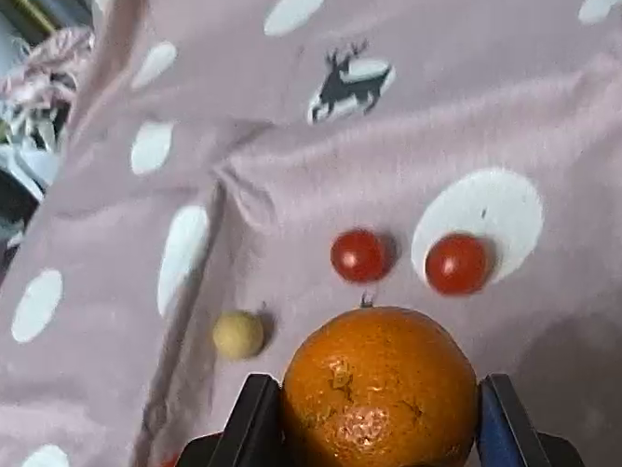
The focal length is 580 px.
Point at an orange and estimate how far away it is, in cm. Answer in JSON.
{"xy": [379, 391], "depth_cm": 10.2}
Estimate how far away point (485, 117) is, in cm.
28.6
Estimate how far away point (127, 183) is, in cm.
46.8
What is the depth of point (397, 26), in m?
0.413
